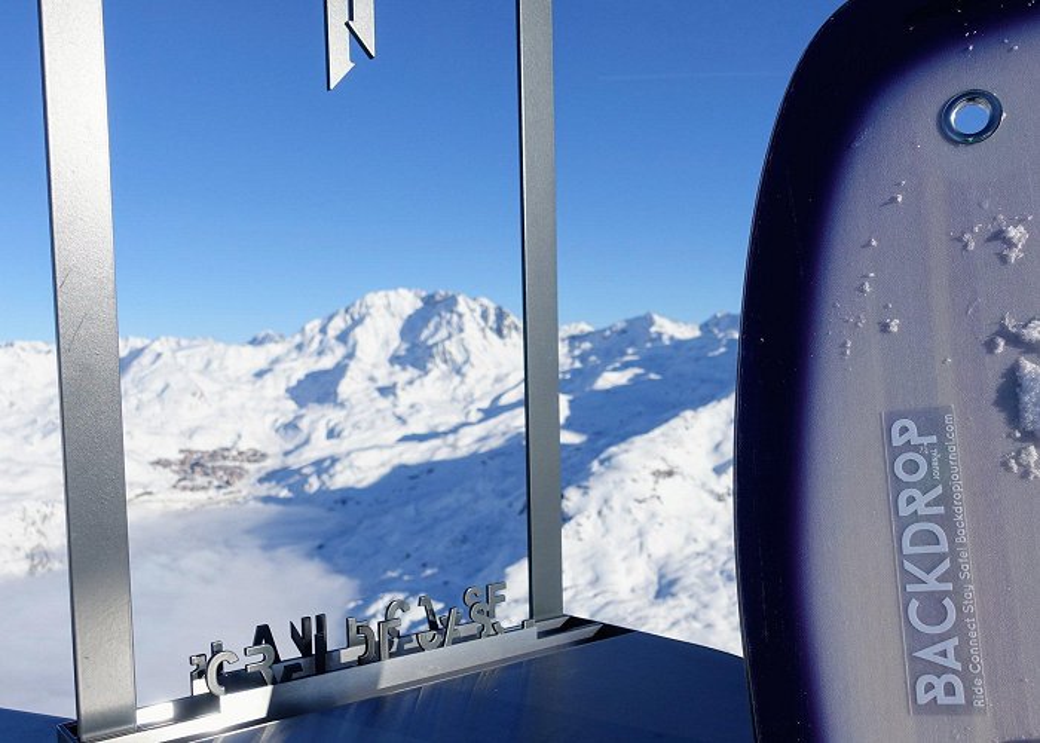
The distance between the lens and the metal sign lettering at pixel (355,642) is 1280 mm.
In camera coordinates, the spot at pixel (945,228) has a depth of 864 mm.
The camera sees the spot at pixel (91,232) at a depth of 1095 mm.
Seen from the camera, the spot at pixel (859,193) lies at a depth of 883 mm.
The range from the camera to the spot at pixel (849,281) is 879 mm.
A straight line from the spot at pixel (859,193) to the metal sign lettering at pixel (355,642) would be 639 mm long.
